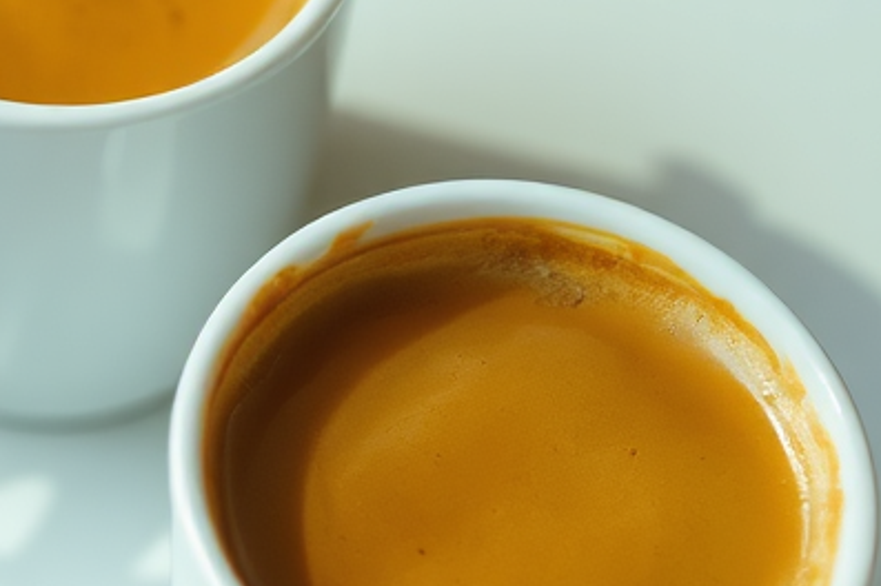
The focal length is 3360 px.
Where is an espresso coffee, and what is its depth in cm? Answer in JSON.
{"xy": [522, 482], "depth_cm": 32.1}
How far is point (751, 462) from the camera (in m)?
0.320
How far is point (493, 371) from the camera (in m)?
0.329
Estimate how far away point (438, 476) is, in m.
0.324
